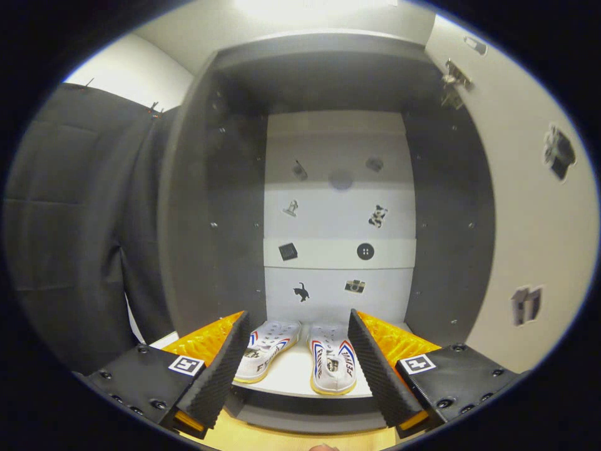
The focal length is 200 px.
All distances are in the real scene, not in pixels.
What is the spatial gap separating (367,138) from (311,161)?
0.156 meters

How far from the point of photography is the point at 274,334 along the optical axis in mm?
321

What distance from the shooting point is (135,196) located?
0.645m

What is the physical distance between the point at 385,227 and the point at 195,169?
376mm

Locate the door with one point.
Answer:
(529, 207)

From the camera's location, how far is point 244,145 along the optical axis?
34.6 centimetres

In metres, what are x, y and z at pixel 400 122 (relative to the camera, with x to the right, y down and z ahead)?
(0.257, -0.310, 0.422)

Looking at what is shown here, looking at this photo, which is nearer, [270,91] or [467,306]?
[467,306]

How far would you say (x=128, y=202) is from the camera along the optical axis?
64.3 centimetres

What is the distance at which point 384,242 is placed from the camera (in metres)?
0.412

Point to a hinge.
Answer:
[454,80]

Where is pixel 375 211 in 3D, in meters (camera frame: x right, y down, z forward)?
(0.162, -0.036, 0.421)

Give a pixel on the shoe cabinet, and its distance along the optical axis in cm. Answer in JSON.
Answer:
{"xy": [198, 207], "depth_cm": 22.4}

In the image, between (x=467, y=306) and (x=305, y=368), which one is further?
(x=305, y=368)

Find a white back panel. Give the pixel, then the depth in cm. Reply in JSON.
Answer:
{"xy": [339, 213], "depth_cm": 43.1}

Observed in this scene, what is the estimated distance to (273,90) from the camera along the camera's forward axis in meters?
0.333

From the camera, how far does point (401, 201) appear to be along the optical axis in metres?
0.414

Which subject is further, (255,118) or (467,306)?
(255,118)

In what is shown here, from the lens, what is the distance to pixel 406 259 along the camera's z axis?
1.317ft

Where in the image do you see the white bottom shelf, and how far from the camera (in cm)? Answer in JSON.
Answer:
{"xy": [288, 376], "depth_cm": 22.8}

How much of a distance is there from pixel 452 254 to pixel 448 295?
7.6cm

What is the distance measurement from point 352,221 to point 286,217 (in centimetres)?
14.1
